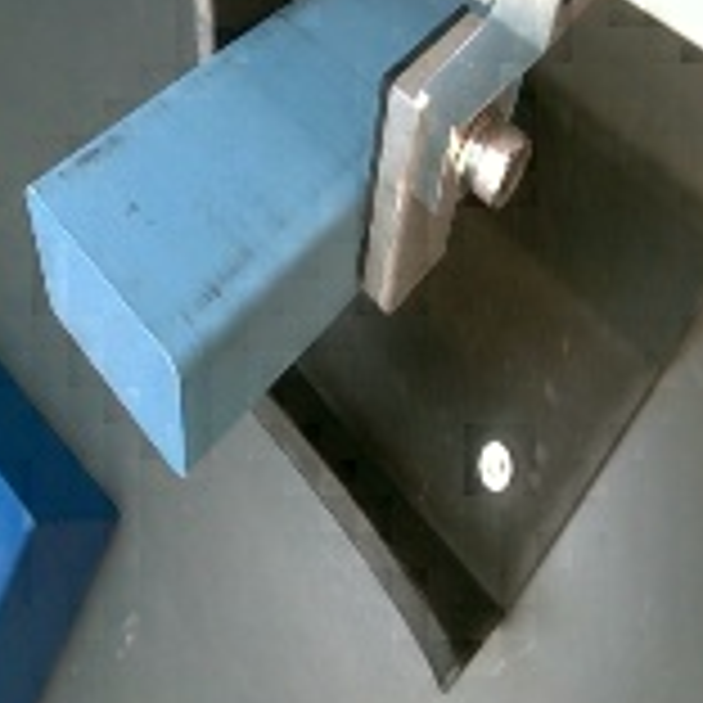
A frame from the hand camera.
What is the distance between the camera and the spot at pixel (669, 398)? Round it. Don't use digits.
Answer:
twenty-two centimetres
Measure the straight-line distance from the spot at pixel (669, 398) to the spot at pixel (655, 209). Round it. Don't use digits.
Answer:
five centimetres
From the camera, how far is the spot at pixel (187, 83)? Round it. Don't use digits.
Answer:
thirteen centimetres
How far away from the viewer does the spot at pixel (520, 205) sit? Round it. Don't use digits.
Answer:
twenty-three centimetres
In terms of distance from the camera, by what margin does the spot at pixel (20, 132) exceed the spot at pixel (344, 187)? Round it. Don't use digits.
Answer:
nineteen centimetres
